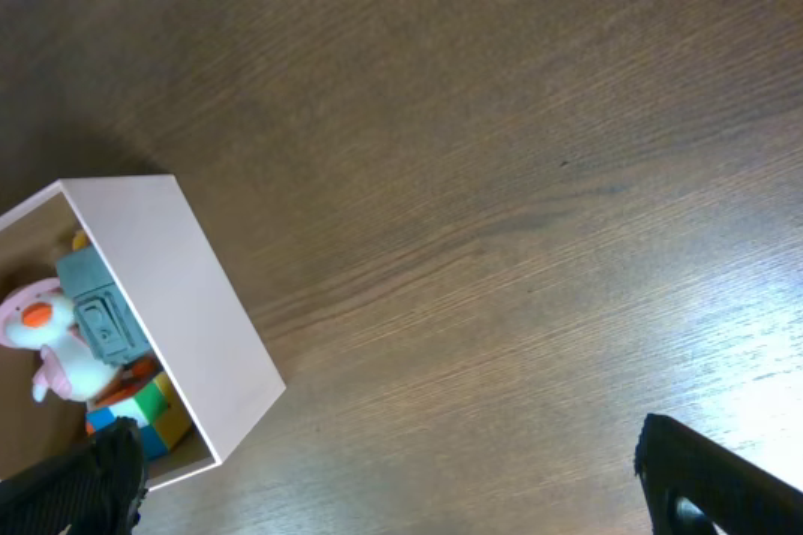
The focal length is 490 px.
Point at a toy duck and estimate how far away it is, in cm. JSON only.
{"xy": [32, 322], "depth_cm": 35.8}
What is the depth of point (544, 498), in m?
0.360
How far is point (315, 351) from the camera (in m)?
0.373
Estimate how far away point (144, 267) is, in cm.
29.7
